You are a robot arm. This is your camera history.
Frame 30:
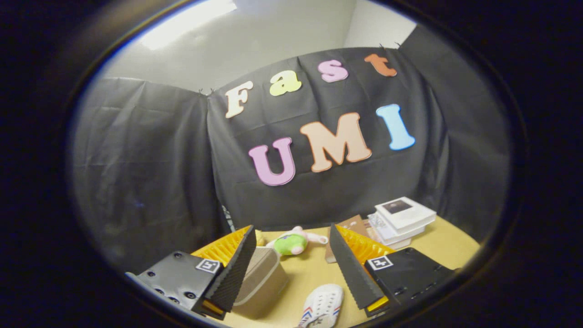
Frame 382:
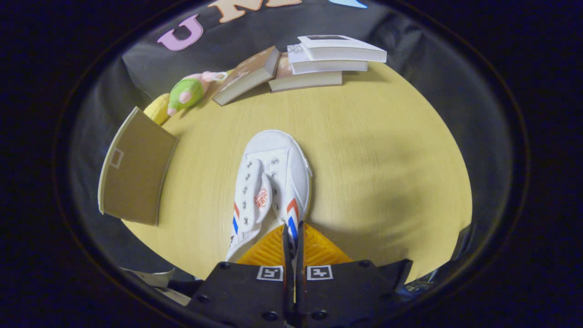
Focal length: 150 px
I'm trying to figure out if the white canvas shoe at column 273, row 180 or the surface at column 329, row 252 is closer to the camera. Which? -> the surface at column 329, row 252
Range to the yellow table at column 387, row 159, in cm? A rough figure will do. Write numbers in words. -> nineteen centimetres
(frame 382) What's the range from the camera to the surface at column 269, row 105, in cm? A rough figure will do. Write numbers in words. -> twenty-eight centimetres
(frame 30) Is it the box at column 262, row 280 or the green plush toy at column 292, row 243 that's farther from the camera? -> the green plush toy
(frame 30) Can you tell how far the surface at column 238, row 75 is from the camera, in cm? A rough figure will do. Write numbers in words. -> one hundred twelve centimetres
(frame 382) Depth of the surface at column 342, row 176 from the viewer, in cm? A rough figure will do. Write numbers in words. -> twenty centimetres
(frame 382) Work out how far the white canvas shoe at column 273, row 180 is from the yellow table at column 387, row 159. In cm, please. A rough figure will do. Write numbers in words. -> seventeen centimetres
